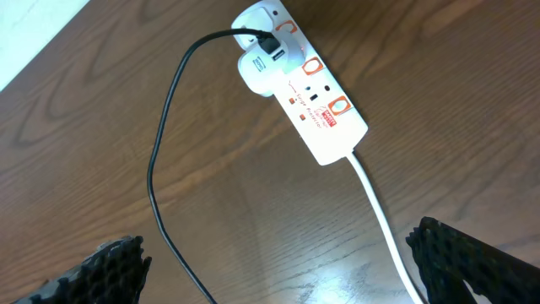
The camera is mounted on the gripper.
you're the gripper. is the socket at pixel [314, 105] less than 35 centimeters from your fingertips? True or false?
true

